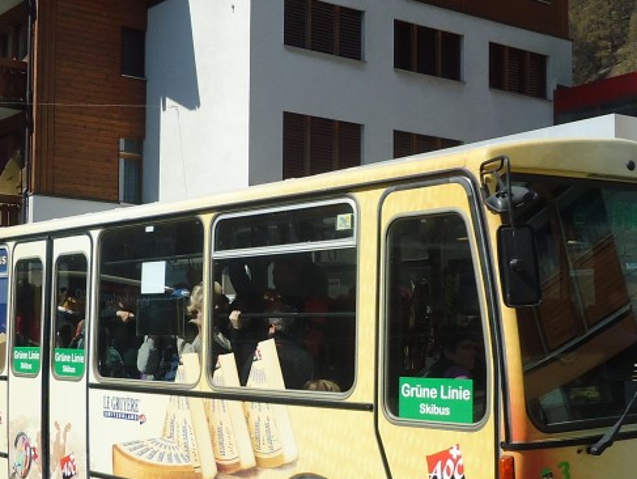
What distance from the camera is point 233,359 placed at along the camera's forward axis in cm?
721

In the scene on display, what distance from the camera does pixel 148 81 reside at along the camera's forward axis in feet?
101

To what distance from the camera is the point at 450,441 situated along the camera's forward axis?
5651 mm

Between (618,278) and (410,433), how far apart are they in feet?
4.34

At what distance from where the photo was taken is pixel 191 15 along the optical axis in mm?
29379

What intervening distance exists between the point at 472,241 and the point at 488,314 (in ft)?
1.26

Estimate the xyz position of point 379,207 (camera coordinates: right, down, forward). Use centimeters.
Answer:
(33, -17, 624)

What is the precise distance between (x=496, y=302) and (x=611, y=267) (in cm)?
77

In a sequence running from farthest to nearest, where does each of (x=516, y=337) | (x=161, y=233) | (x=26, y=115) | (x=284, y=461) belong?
1. (x=26, y=115)
2. (x=161, y=233)
3. (x=284, y=461)
4. (x=516, y=337)

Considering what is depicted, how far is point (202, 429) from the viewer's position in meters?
7.44

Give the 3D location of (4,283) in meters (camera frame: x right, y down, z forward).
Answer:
(-2.79, 0.39, 10.19)

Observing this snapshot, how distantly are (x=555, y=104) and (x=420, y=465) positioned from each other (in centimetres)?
2956

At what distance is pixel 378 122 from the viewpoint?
2961cm

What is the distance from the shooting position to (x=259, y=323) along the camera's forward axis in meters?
7.02

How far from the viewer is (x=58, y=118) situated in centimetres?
2935

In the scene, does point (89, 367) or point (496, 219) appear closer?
point (496, 219)

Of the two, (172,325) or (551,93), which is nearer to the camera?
(172,325)

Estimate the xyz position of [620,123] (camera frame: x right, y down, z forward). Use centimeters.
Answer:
(535, -203, 2061)

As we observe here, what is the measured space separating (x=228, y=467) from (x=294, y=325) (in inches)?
44.3

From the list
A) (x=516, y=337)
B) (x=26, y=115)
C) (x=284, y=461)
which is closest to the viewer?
(x=516, y=337)

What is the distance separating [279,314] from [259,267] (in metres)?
0.36

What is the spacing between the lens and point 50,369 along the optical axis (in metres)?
9.35
